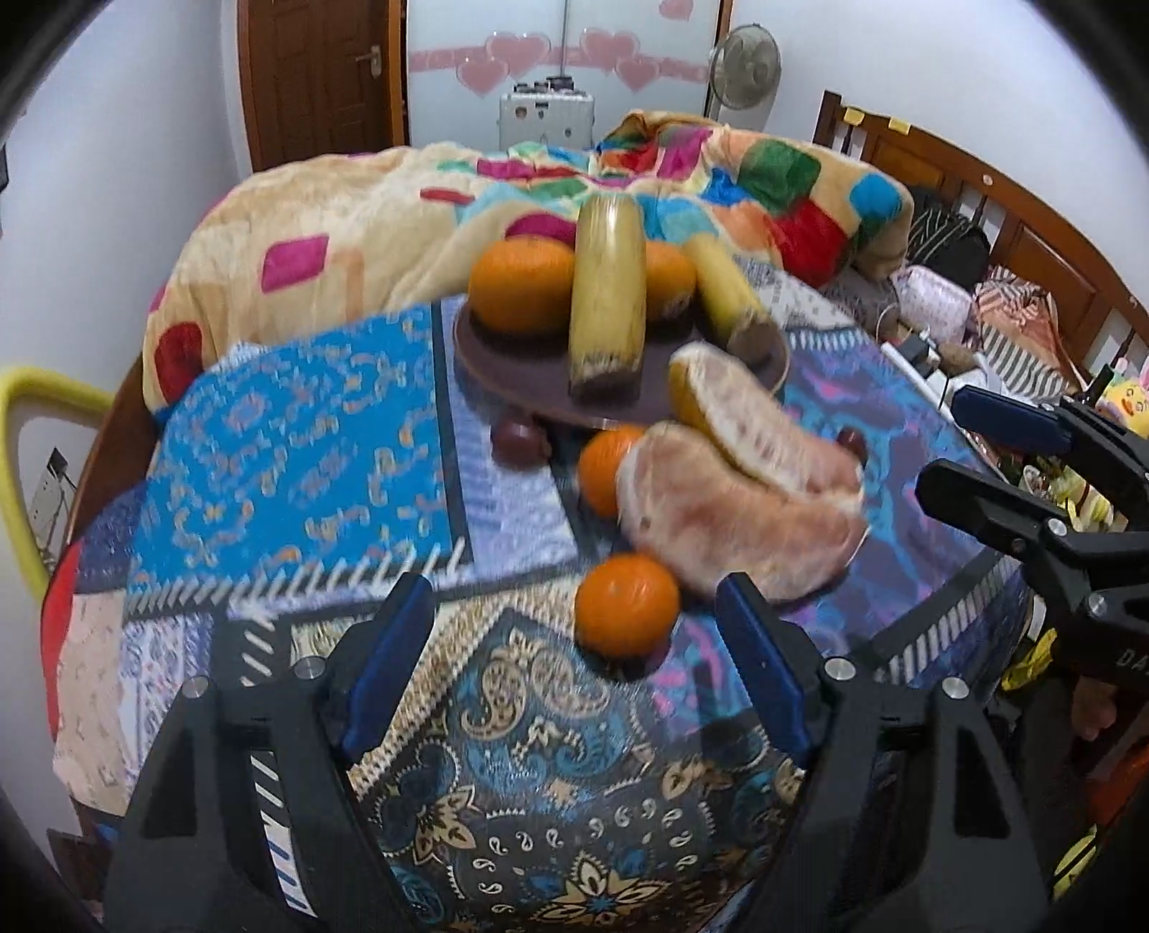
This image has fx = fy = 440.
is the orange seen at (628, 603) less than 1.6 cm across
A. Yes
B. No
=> B
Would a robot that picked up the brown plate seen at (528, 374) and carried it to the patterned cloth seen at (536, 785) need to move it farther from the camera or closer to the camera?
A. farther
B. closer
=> B
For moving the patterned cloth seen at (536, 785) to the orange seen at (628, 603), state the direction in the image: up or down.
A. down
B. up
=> B
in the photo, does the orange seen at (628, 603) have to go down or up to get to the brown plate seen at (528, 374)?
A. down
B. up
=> B
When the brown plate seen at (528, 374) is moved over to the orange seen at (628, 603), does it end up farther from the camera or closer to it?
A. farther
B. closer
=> B
